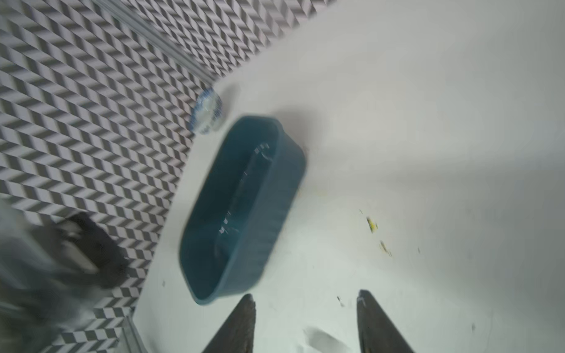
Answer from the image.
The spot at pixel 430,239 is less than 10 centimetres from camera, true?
no

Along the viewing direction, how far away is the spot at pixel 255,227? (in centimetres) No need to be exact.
25 centimetres

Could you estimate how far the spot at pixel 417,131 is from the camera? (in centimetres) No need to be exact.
20 centimetres

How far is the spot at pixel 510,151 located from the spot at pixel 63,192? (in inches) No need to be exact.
31 inches

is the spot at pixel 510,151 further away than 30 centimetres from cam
no

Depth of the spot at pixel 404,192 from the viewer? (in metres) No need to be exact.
0.19 metres

